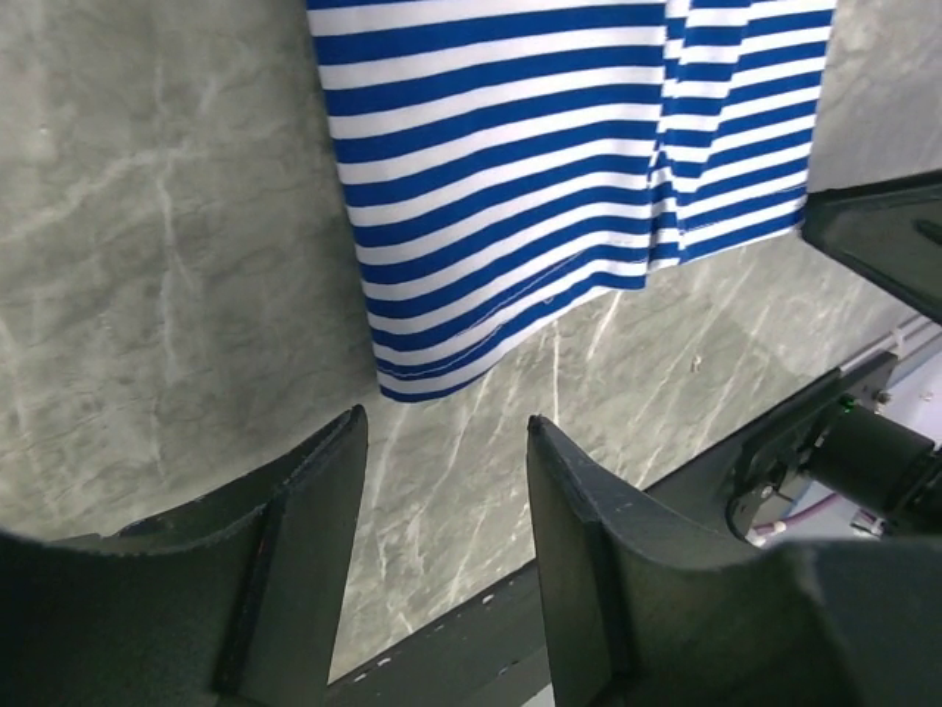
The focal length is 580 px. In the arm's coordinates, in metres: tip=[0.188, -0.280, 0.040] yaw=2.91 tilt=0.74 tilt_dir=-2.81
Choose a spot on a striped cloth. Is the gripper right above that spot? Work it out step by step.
Striped cloth: at (540, 153)
Spot straight below the gripper: (417, 401)
Gap right in the picture ≈ 0.041 m
Gap up in the picture ≈ 0.062 m
Picture right, in the arm's axes = (cos(yaw), sin(yaw)) = (cos(2.91), sin(2.91)) = (-0.973, 0.230)
Picture up, in the arm's axes = (-sin(yaw), cos(yaw)) = (-0.230, -0.973)
Move = gap right · picture right + gap up · picture up = 0.041 · (-0.973, 0.230) + 0.062 · (-0.230, -0.973) = (-0.054, -0.051) m
New position = tip + move = (0.188, -0.280) + (-0.054, -0.051) = (0.134, -0.331) m
Distance to move = √((-0.054)² + (-0.051)²) = 0.074 m
Lined up (within 0.02 m)? 0.074 ≥ 0.02, so no
